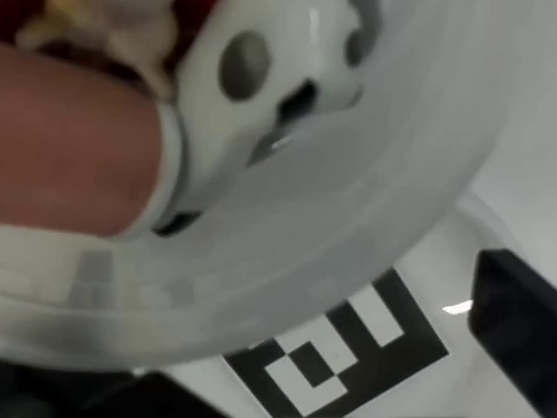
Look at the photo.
shallower of pixel <396, 182> and the lid at <340, 352>:
pixel <396, 182>
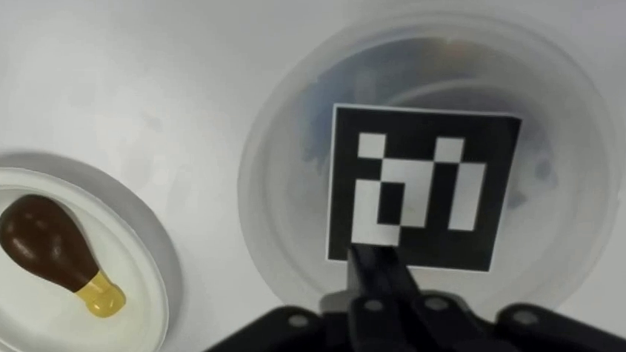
shallower of the lid at <422, 190> and pixel <188, 172>:
the lid at <422, 190>
